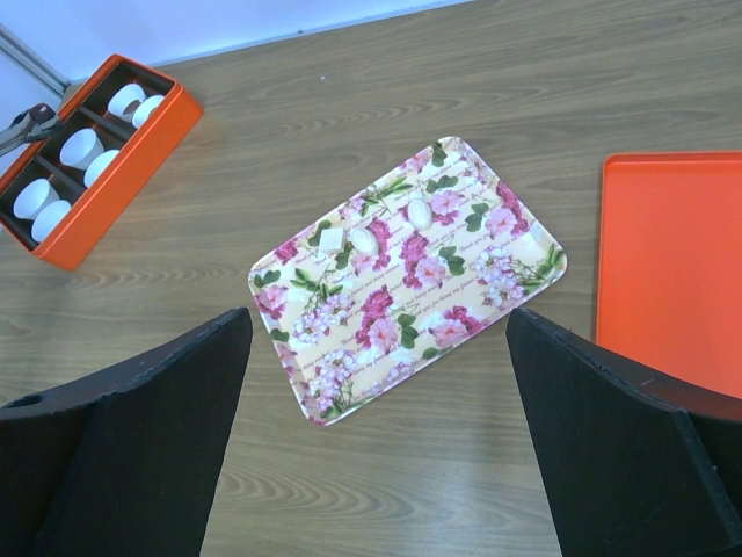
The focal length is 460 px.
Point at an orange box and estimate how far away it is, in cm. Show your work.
Position in the image: (132, 186)
Edges: (21, 244), (162, 73)
Size in the image = sqrt((162 - 21)^2 + (244 - 73)^2) = 222 px
Real size ≈ 32.2 cm
Distance from the camera = focal length * real size / size in the image = 460 * 32.2 / 222 = 66.7 cm
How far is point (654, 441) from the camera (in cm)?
7.5
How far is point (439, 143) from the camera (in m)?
0.52
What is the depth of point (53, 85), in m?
0.88
